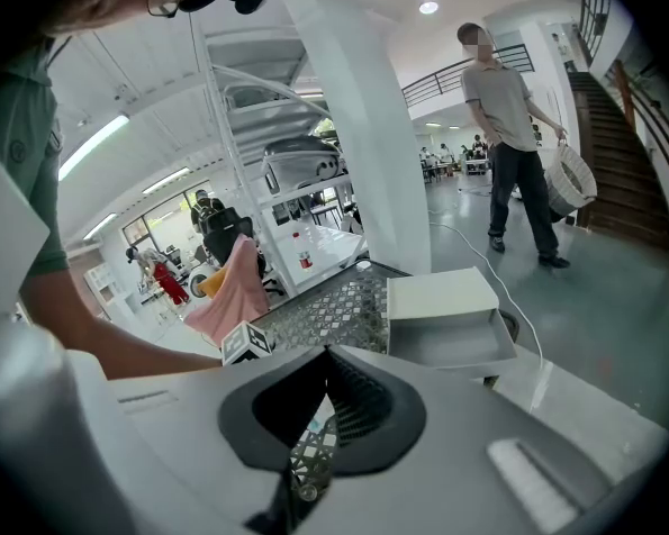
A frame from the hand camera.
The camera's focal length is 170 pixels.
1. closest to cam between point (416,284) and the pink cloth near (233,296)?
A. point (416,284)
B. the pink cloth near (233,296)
A. point (416,284)
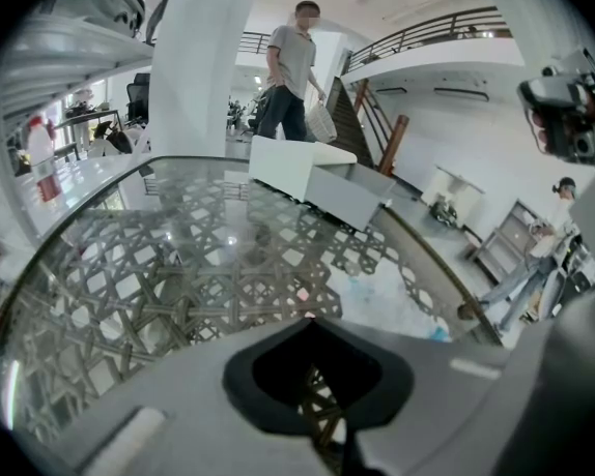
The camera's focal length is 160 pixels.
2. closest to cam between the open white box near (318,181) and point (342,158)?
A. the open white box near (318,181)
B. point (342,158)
A. the open white box near (318,181)
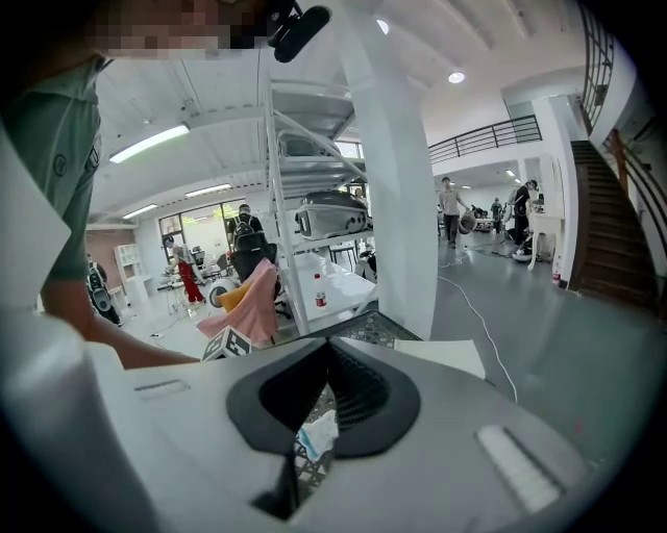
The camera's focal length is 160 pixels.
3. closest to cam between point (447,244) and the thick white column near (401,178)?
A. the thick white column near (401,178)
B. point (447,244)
A. the thick white column near (401,178)
